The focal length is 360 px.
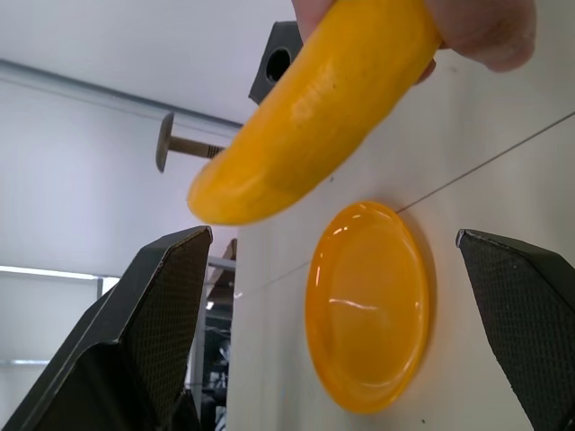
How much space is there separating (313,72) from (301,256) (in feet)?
1.351

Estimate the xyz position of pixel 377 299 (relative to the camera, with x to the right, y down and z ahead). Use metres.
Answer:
(0.088, 0.078, 0.327)

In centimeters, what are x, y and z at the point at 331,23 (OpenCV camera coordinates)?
(1.3, -5.2, 9.5)

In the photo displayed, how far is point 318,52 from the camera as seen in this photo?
9.6 centimetres

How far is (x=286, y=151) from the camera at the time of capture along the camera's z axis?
0.348ft

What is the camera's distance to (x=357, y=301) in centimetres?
35.8

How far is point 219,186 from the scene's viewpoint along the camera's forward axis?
0.115 metres

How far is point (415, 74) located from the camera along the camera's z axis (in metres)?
0.101

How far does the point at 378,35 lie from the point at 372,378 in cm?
29.8

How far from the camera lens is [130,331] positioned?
59 millimetres

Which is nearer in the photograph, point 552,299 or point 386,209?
point 552,299

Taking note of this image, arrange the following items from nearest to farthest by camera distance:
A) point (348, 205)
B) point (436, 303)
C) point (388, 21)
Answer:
point (388, 21) < point (436, 303) < point (348, 205)

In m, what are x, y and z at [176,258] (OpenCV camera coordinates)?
(-0.023, 0.009, 0.077)

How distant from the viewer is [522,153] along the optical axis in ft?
0.736

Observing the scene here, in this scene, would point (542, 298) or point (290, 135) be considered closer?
point (542, 298)

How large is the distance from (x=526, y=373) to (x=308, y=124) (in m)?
0.078

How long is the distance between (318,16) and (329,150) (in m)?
0.038

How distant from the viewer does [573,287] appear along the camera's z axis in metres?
0.065

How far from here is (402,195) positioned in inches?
12.62

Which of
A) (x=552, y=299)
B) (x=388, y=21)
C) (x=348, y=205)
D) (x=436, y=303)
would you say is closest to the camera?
(x=552, y=299)

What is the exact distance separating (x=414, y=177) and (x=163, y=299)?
11.06 inches

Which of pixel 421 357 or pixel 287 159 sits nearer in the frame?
pixel 287 159

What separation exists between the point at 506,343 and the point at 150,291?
0.078 metres
